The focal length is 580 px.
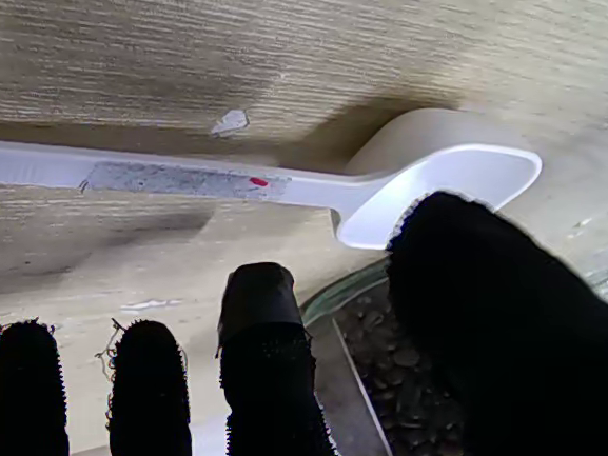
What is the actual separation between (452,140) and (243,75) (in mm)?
51

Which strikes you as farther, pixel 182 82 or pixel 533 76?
pixel 533 76

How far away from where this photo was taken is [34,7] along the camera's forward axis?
0.264 feet

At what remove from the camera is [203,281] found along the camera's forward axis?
0.21 m

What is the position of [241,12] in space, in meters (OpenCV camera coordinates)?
(-0.011, -0.037, 0.101)

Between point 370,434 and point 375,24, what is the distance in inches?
7.48

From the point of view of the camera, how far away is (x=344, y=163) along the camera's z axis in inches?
6.65

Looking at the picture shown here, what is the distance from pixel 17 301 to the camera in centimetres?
16.3

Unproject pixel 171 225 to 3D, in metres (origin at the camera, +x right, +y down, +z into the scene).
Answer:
(-0.037, -0.001, 0.160)

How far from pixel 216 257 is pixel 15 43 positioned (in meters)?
0.12

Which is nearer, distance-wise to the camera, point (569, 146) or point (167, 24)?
point (167, 24)

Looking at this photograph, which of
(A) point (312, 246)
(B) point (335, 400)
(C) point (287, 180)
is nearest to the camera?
(C) point (287, 180)

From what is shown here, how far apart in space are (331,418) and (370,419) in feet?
0.10

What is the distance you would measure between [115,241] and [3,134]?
0.198 ft

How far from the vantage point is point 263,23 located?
0.11 metres

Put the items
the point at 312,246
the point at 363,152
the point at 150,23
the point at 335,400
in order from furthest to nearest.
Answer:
the point at 335,400
the point at 312,246
the point at 363,152
the point at 150,23

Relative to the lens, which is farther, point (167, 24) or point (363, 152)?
point (363, 152)

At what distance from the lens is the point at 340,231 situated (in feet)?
0.51

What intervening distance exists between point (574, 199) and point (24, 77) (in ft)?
0.87

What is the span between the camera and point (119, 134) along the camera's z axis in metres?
0.12

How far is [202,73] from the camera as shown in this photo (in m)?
0.11

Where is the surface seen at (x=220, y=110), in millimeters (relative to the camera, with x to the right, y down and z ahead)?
(-18, -25, 123)

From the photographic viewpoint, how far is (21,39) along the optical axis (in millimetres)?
84
